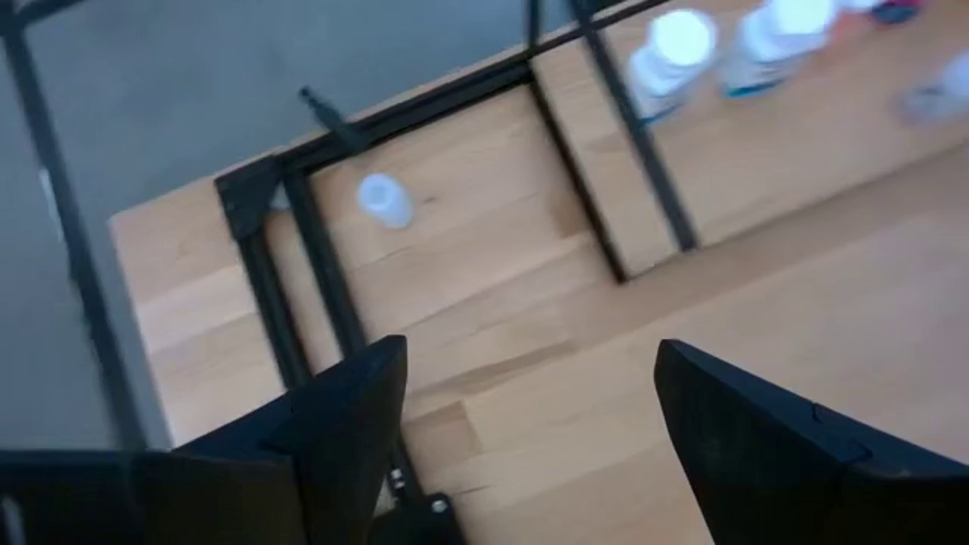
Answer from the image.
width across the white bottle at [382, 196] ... 32 millimetres
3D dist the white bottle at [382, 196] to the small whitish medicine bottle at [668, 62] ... 226 millimetres
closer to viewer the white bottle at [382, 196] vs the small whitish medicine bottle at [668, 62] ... the small whitish medicine bottle
